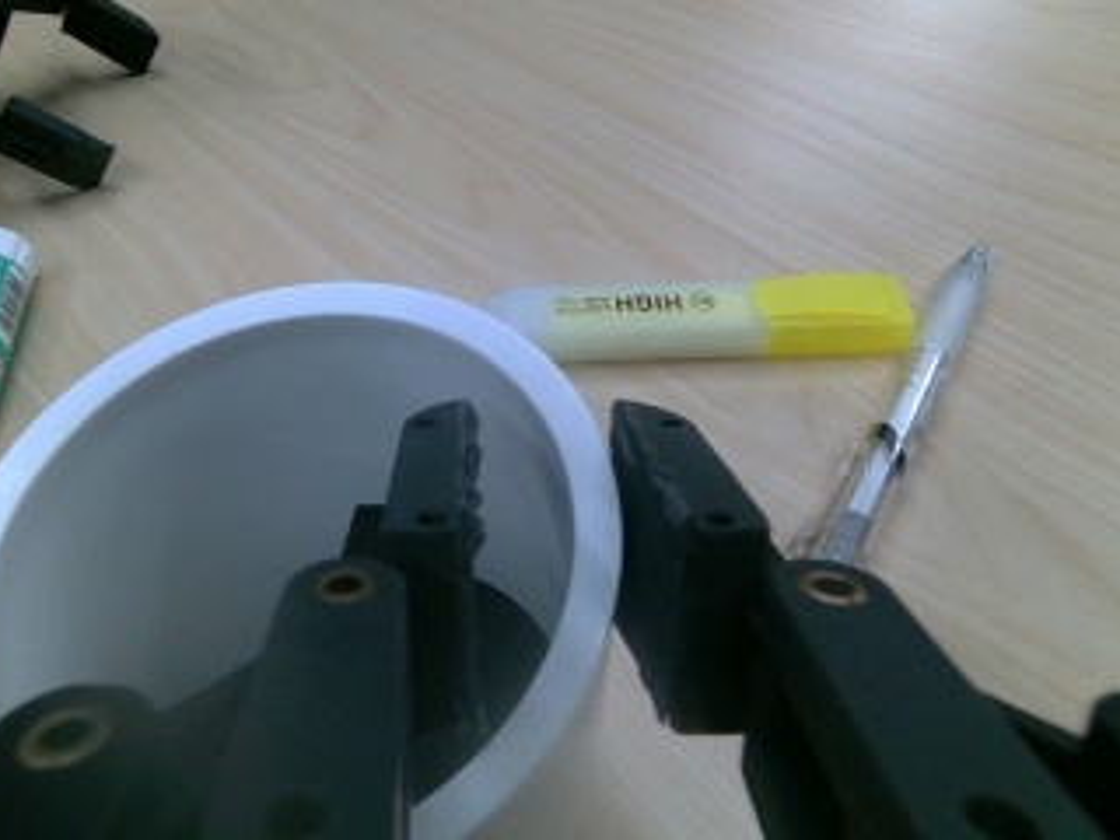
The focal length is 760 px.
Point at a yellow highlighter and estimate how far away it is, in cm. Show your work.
Position in the image: (838, 313)
Endpoints: (701, 283), (702, 353)
Size in the image = sqrt((702 - 701)^2 + (353 - 283)^2) = 70 px
True size: about 2.1 cm
Distance = focal length * true size / size in the image = 760 * 2.1 / 70 = 22.8 cm
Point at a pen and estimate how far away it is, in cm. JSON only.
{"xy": [834, 533], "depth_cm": 17.5}
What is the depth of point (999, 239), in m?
0.24
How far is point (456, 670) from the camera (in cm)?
7.4
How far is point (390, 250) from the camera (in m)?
0.27
